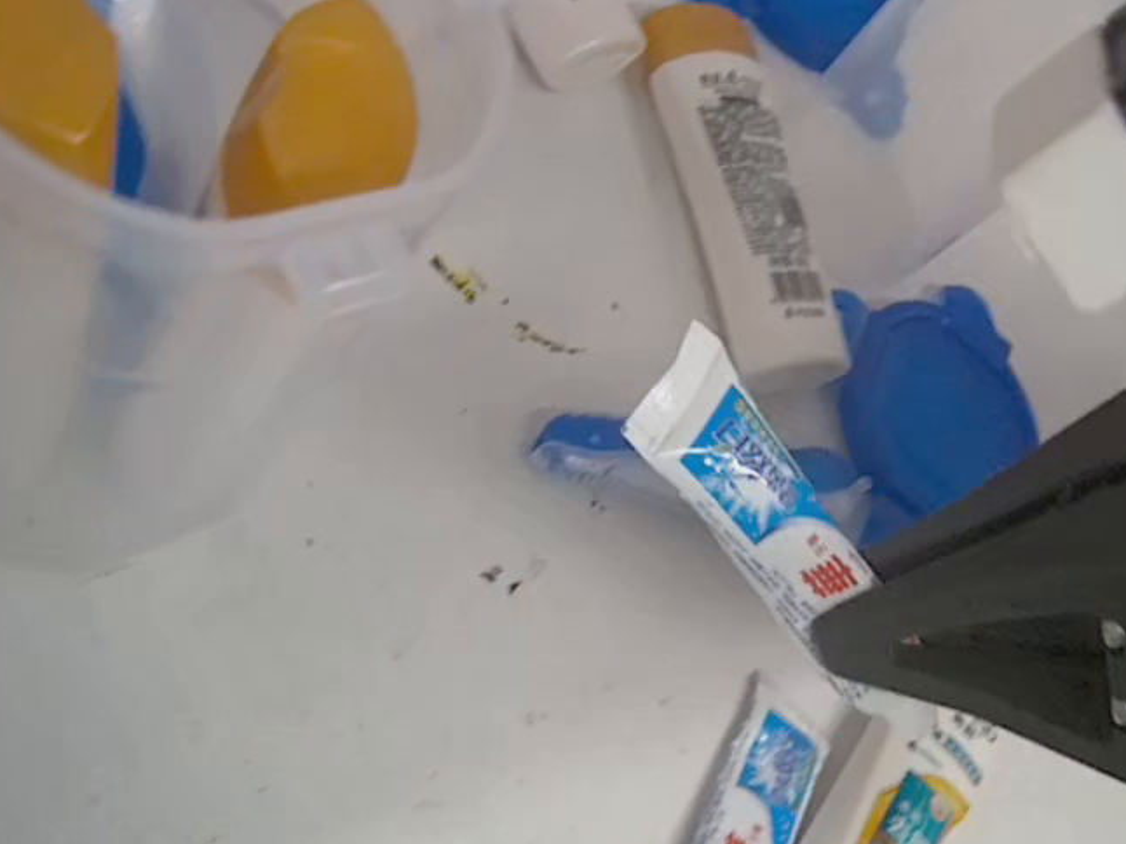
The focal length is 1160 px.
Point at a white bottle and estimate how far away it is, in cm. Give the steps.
Position in the image: (706, 86)
Edges: (684, 3), (799, 384)
Span in the image = √((799 − 684)² + (384 − 3)²) = 398 px
Actual span ≈ 12.2 cm
Distance from the camera = focal length × actual span ÷ span in the image = 1160 × 12.2 ÷ 398 = 35.6 cm
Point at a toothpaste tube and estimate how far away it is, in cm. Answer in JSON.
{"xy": [778, 747], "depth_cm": 32.3}
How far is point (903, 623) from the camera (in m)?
0.239
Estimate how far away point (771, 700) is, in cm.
33.0
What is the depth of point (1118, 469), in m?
0.218
